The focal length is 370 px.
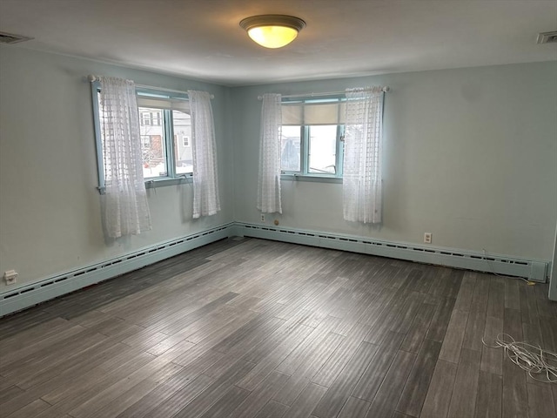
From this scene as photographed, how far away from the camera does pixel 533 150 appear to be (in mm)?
3855

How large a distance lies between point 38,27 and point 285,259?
133 inches

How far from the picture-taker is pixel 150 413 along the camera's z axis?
2.05 metres

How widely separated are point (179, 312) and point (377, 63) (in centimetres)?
311

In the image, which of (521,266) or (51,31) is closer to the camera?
(51,31)

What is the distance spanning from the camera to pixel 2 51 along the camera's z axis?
9.79ft

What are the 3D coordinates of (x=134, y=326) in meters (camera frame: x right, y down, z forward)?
(-1.17, 0.96, 3.02)

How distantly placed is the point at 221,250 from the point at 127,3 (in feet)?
11.5

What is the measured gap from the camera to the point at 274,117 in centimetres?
520

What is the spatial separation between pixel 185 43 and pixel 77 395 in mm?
2596

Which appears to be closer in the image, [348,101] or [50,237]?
[50,237]

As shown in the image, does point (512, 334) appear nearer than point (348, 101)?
Yes

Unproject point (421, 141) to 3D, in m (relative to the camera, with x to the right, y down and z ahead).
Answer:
(1.69, -0.80, 4.38)

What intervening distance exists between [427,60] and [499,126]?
1103 millimetres

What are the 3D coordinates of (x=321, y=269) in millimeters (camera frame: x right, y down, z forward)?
(510, 716, 4387)

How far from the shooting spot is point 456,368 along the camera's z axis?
247 centimetres

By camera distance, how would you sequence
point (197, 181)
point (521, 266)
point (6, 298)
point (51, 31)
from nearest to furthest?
point (51, 31), point (6, 298), point (521, 266), point (197, 181)

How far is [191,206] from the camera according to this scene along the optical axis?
16.5 feet

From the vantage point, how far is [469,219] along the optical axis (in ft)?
13.9

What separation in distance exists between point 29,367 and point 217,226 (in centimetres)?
328

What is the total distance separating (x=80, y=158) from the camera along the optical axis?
3.64 m

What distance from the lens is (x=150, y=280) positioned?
4.02 metres

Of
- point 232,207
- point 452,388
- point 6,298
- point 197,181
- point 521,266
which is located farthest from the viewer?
point 232,207
